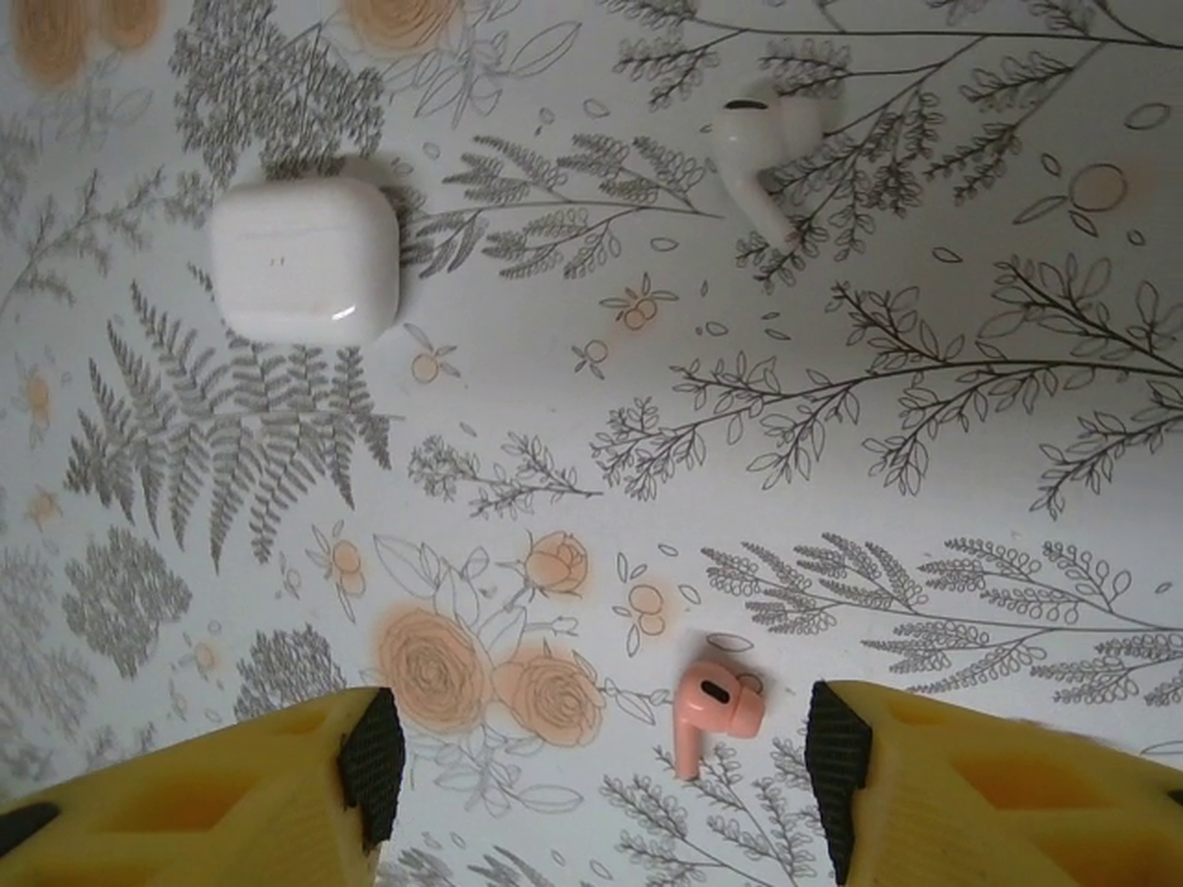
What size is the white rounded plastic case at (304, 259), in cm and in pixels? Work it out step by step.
True size ≈ 4.3 cm
Edges: (304, 180), (304, 344)
Apparent size = 344 − 180 = 164 px
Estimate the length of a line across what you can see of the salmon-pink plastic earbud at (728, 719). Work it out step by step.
True size ≈ 2.1 cm
Edges: (673, 719), (762, 719)
Apparent size = 762 − 673 = 89 px
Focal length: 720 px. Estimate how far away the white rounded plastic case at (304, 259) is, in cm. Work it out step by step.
Depth = focal length × true size ÷ apparent size = 720 × 4.3 ÷ 164 = 18.9 cm
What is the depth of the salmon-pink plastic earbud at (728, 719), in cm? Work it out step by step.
Depth = focal length × true size ÷ apparent size = 720 × 2.1 ÷ 89 = 17.0 cm
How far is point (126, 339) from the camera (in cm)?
24.9
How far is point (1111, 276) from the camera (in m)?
0.14
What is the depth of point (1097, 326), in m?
0.14
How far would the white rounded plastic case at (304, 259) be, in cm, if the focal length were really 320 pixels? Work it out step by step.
Depth = focal length × true size ÷ apparent size = 320 × 4.3 ÷ 164 = 8.4 cm
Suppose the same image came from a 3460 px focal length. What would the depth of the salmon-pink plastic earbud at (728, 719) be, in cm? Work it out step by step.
Depth = focal length × true size ÷ apparent size = 3460 × 2.1 ÷ 89 = 81.6 cm
